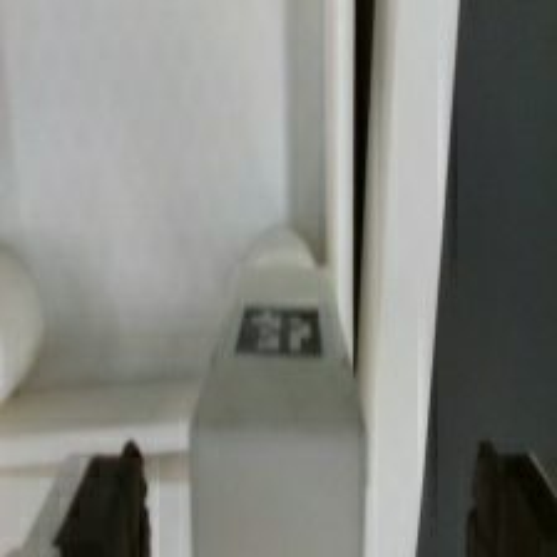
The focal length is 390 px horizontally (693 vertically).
### Which of the point at (401, 147) or the point at (133, 237) is the shorter distance from the camera?
The point at (401, 147), it seems.

### Please report the distance between the lens and the point at (312, 88).
Estimated at 16.0 cm.

### Judge whether the point at (135, 150) lies more than 8 cm away from the camera. Return a boolean.
True

### What's the distance to the point at (528, 376) from the camera position?
Maybe 18.2 cm.

### depth of the point at (197, 356)
Estimated at 17.2 cm.

### Looking at this photo, what's the depth of the point at (43, 354)?
Roughly 16.9 cm from the viewpoint.

### Tell me the distance between the point at (312, 88) and the point at (133, 237).
My estimate is 8.2 cm.

